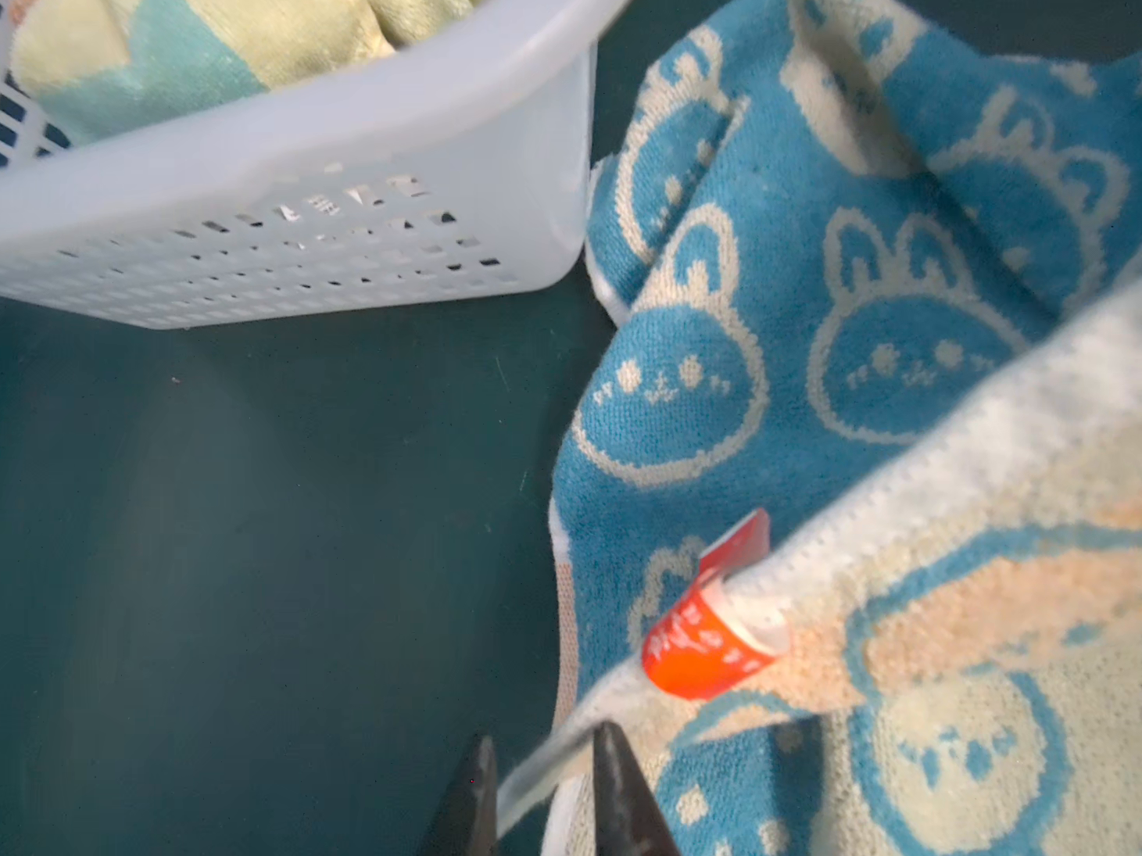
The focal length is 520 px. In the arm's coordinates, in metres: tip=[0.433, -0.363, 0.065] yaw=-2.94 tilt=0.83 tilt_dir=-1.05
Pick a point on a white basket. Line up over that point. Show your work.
White basket: pixel (390, 182)
Where the gripper would land: (548, 735)
Error right in the image ~ -0.022 m
Error up in the image ~ 0.098 m
Image right, in the arm's axes = (cos(yaw), sin(yaw)) = (cos(-2.94), sin(-2.94)) = (-0.980, -0.200)
Image up, in the arm's axes = (-sin(yaw), cos(yaw)) = (0.200, -0.980)
Move = error right * image right + error up * image up = -0.022 * (-0.980, -0.200) + 0.098 * (0.200, -0.980) = (0.041, -0.092) m
Target = tip + move = (0.433, -0.363) + (0.041, -0.092) = (0.474, -0.455) m
Distance to move = sqrt(0.041**2 + (-0.092)**2) = 0.101 m
Already lined up (within 0.02 m)? 0.101 >= 0.02, so no
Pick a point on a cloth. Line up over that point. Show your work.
Cloth: pixel (880, 209)
Where the gripper would land: (548, 735)
Error right in the image ~ 0.082 m
Error up in the image ~ 0.110 m
Image right, in the arm's axes = (cos(yaw), sin(yaw)) = (cos(-2.94), sin(-2.94)) = (-0.980, -0.200)
Image up, in the arm's axes = (-sin(yaw), cos(yaw)) = (0.200, -0.980)
Move = error right * image right + error up * image up = 0.082 * (-0.980, -0.200) + 0.110 * (0.200, -0.980) = (-0.058, -0.124) m
Target = tip + move = (0.433, -0.363) + (-0.058, -0.124) = (0.375, -0.487) m
Distance to move = sqrt((-0.058)**2 + (-0.124)**2) = 0.137 m
Already lined up (within 0.02 m)? 0.137 >= 0.02, so no
